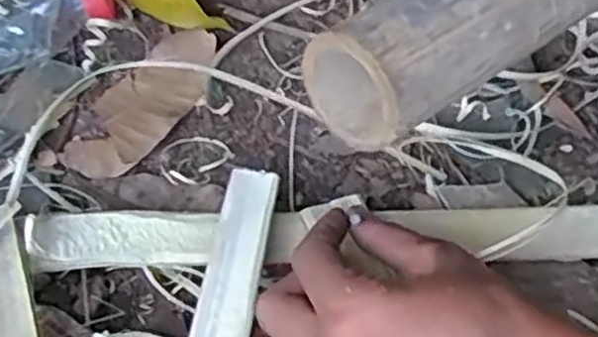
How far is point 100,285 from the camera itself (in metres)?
0.37

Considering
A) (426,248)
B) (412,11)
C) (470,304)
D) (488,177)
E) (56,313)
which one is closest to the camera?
(412,11)

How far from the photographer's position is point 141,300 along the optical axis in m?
0.36

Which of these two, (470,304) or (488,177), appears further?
(488,177)

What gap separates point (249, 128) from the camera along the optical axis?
41.0 centimetres

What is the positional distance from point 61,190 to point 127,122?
0.05 m

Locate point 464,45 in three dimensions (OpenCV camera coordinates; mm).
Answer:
(55, -41, 255)

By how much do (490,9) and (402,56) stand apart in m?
0.04

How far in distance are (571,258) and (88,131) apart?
25.6 centimetres

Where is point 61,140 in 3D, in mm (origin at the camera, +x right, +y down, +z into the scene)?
(-128, -15, 404)

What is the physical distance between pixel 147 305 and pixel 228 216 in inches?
2.31

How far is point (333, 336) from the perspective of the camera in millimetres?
282

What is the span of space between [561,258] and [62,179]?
0.25 meters

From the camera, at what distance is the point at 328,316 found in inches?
11.20

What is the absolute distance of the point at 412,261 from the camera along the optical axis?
0.31 meters

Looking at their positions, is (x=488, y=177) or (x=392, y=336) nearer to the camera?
(x=392, y=336)

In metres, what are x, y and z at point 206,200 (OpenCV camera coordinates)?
(-0.047, 0.016, 0.387)

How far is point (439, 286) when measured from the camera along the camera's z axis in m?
0.29

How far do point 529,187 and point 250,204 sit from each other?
14.6 centimetres

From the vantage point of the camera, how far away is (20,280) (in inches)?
13.16

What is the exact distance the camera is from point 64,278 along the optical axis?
0.36 m

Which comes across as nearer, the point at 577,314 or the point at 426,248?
the point at 426,248

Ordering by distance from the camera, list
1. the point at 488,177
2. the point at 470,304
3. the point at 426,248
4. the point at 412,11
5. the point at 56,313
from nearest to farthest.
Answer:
1. the point at 412,11
2. the point at 470,304
3. the point at 426,248
4. the point at 56,313
5. the point at 488,177
